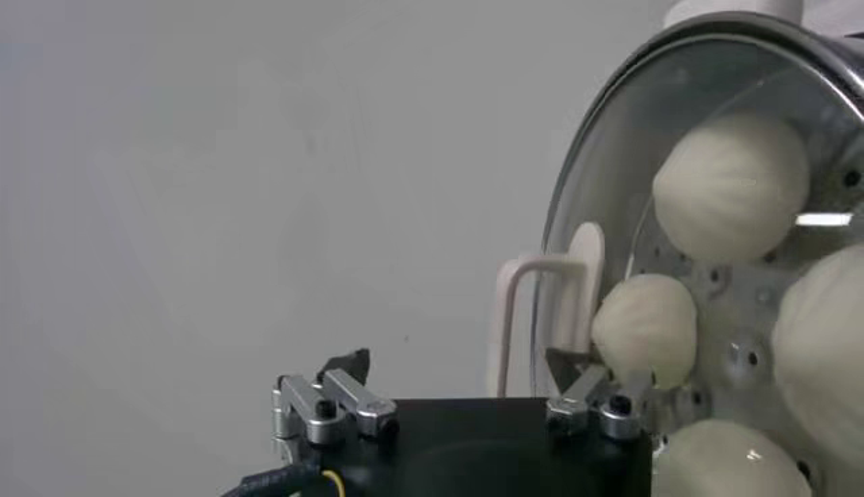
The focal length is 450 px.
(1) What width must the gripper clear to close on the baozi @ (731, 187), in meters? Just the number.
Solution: 0.064
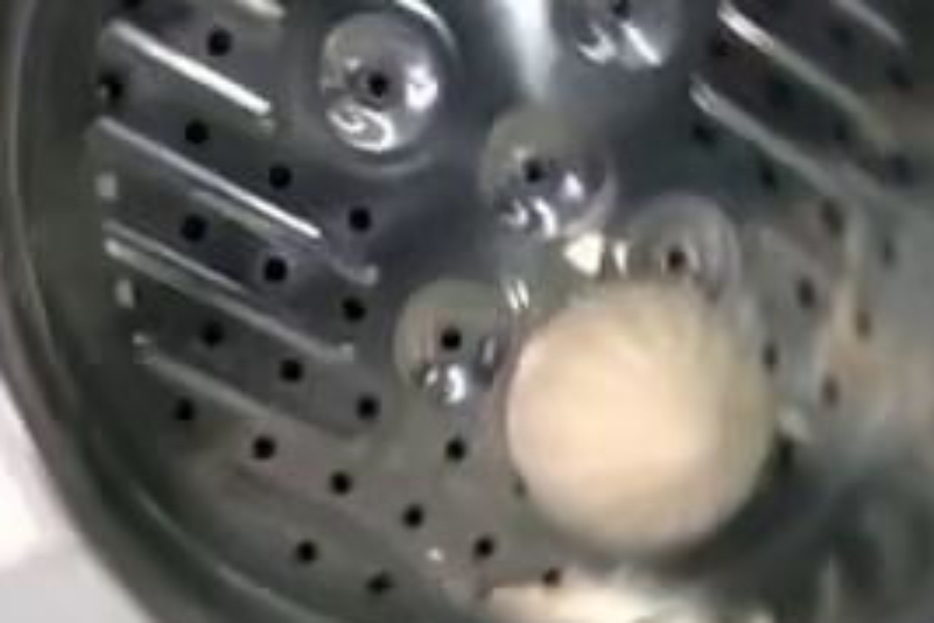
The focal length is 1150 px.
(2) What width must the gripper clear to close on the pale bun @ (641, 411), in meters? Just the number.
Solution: 0.070
